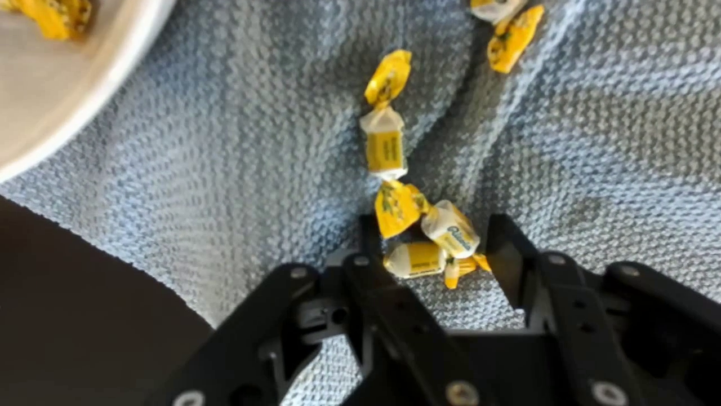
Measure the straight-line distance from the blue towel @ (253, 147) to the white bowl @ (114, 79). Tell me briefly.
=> It comes to 5.5 cm.
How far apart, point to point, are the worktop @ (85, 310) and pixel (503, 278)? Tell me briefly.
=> 18.8 cm or so.
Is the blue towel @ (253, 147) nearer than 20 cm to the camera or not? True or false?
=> true
